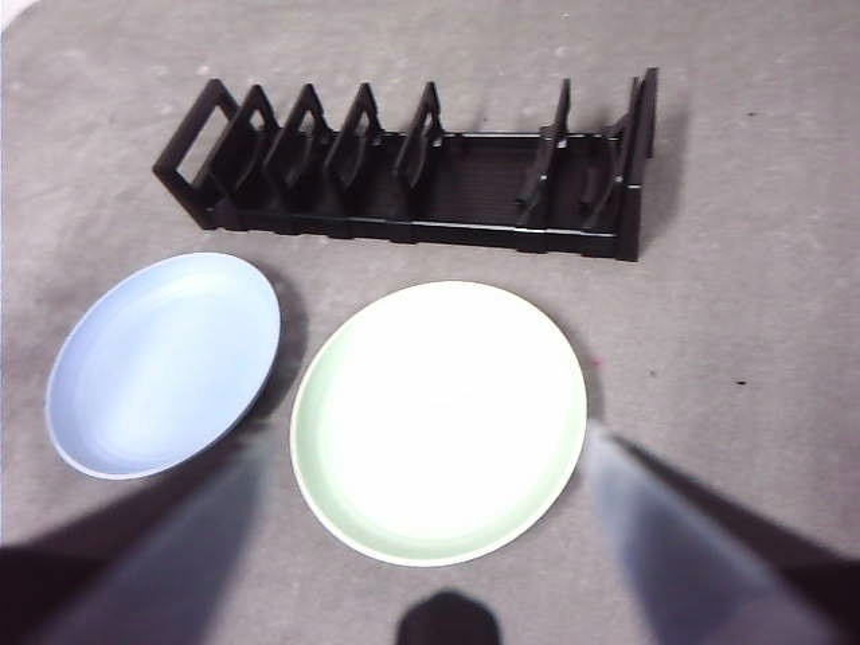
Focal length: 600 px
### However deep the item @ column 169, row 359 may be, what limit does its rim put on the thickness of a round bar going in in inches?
7.3

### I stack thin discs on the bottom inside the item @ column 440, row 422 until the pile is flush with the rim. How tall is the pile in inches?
0.6

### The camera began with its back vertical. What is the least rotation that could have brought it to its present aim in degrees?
56

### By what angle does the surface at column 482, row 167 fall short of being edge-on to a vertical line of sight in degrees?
88

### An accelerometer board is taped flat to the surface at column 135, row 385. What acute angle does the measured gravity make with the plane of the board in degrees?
89

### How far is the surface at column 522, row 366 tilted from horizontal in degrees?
1

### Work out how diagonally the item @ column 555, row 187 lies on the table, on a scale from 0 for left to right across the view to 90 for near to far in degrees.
16

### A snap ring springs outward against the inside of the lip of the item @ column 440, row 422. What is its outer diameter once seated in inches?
7.5

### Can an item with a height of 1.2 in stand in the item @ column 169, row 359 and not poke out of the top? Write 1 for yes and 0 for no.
0

